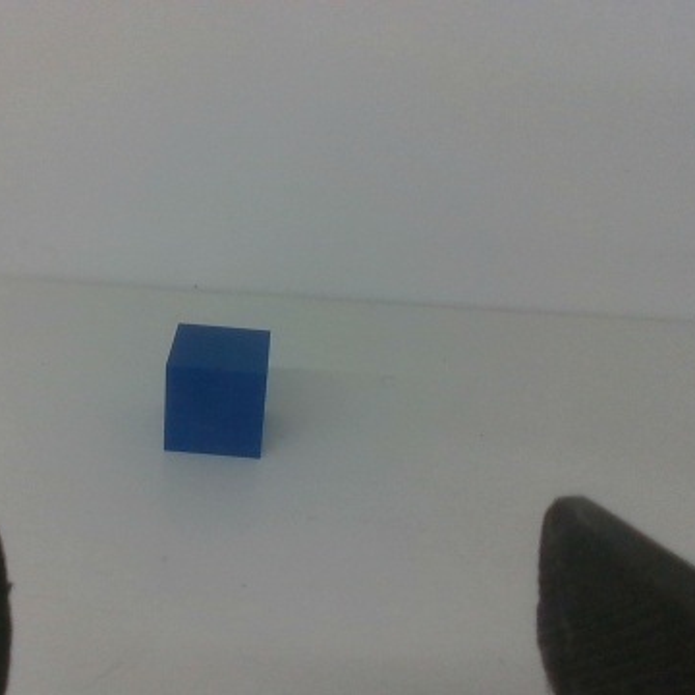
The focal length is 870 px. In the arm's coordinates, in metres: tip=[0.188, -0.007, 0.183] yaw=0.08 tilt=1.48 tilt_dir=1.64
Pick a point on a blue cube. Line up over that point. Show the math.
Blue cube: at (217, 389)
Spot straight below the gripper: below the image
Error right in the image: about -0.009 m
Error up in the image: about 0.294 m
Image right, in the arm's axes = (cos(yaw), sin(yaw)) = (cos(0.08), sin(0.08)) = (0.997, 0.080)
Image up, in the arm's axes = (-sin(yaw), cos(yaw)) = (-0.080, 0.997)
Move = error right * image right + error up * image up = -0.009 * (0.997, 0.080) + 0.294 * (-0.080, 0.997) = (-0.032, 0.292) m
Goal = tip + move = (0.188, -0.007) + (-0.032, 0.292) = (0.156, 0.285) m
Distance to move = sqrt((-0.032)^2 + 0.292^2) = 0.294 m
Lined up before moving (within 0.02 m)? 0.294 >= 0.02, so no
